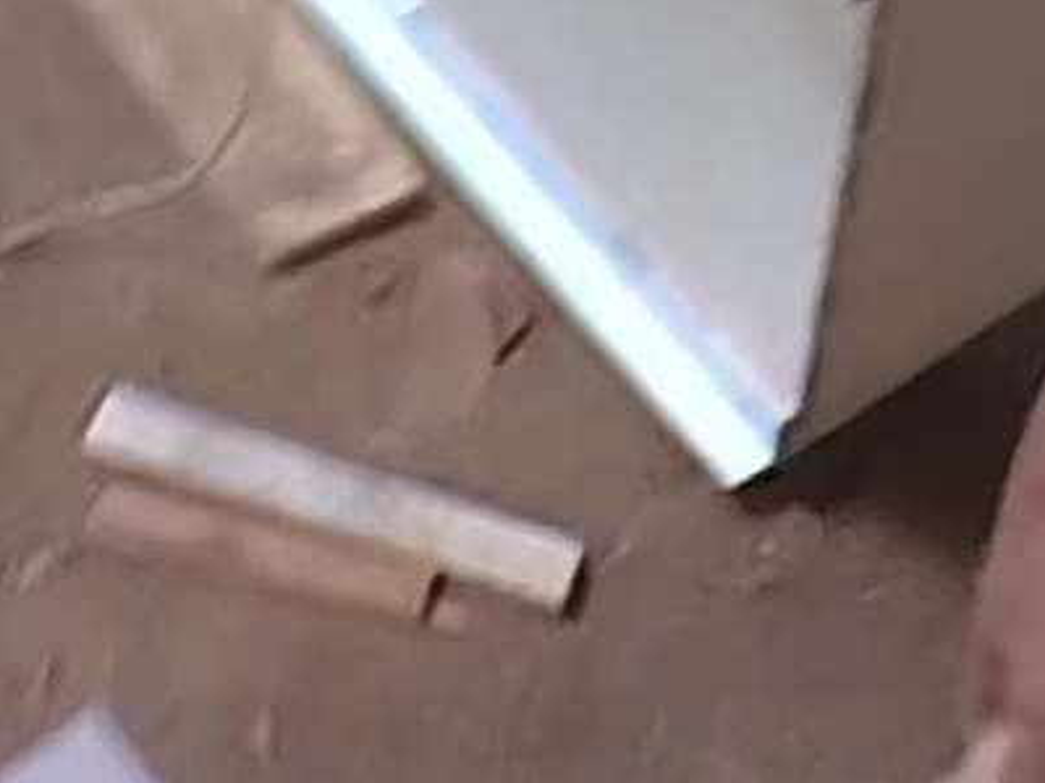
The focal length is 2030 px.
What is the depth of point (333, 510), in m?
1.470
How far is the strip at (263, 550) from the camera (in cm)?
146.3
